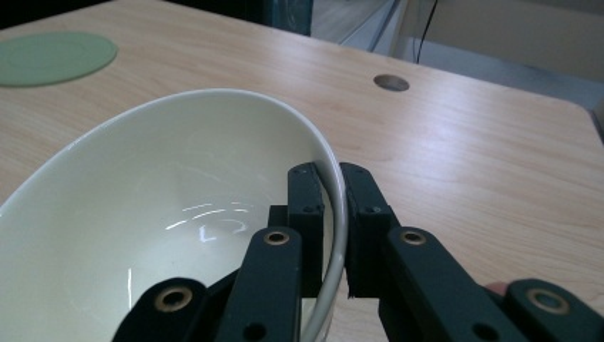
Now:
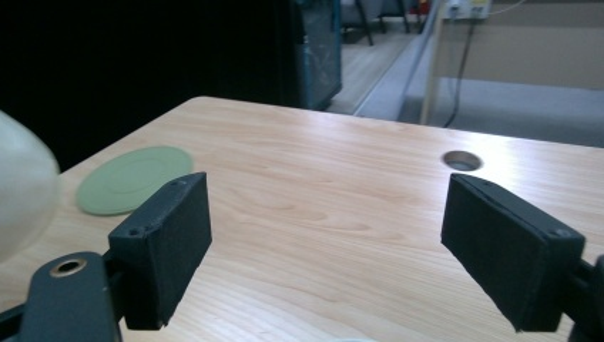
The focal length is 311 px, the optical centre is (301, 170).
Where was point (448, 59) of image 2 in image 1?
[415, 17]
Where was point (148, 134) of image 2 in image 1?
[72, 21]
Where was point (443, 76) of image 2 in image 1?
[409, 36]
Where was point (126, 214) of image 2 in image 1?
[32, 87]
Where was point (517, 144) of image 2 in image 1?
[445, 77]
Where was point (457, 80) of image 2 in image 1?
[421, 41]
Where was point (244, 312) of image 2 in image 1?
hidden
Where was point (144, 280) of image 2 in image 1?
on the gripper
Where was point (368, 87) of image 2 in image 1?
[336, 41]
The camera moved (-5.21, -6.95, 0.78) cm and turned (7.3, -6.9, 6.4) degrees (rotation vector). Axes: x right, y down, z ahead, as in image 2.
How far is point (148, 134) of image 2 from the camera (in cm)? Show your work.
In image 1: (72, 21)
Lens distortion: small
Without the rotation = (72, 21) rotated by (-7.3, 6.9, -6.4) degrees = (123, 97)
Shift in y = 97 − 134 = -37 px
Pixels from centre = 97 − 170 = -73 px
Depth = (focal length × move down − pixels from centre × move ahead) ÷ shift = (311 × (-6.95) − (-73) × 0.78) ÷ (-37) = (-2161.45 − (-56.94)) ÷ (-37) = -2104.51 ÷ (-37) = 56.9 cm
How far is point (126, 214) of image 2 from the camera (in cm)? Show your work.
In image 1: (32, 87)
Lens distortion: small
Without the rotation = (32, 87) rotated by (-7.3, 6.9, -6.4) degrees = (91, 159)
Shift in y = 159 − 214 = -55 px
Pixels from centre = 159 − 170 = -11 px
Depth = (focal length × move down − pixels from centre × move ahead) ÷ shift = (311 × (-6.95) − (-11) × 0.78) ÷ (-55) = (-2161.45 − (-8.58)) ÷ (-55) = -2152.87 ÷ (-55) = 39.1 cm
